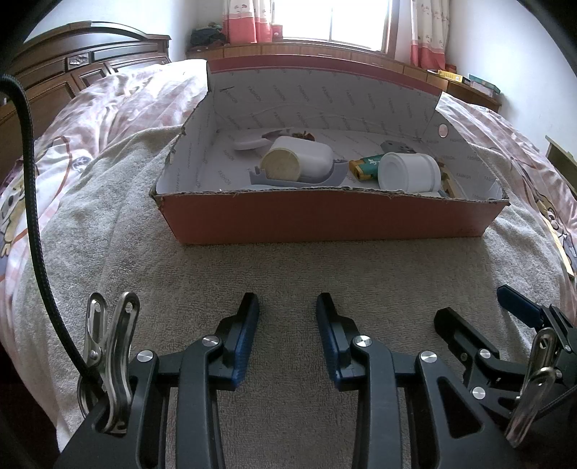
### What's the distance to the surface at [360, 371] from the camera position? Round it.
about 0.07 metres

### Q: distance between the surface at [317, 336] and the surface at [401, 184]? Round it.
about 0.12 metres

### 0.06 metres — is the surface at [168, 273] closer than that to the camera? (yes/no)
no

### Does the surface at [401, 184] appear deeper in the image than the surface at [221, 84]? (yes/no)
no

### Looking at this photo, what's the depth of the surface at [317, 336]? Round it.
about 0.11 metres

### the surface at [180, 326] further than 0.2 metres from cam
(yes/no)
no

### Estimate how far from the lens the surface at [368, 311] is. Round it.
about 0.12 metres

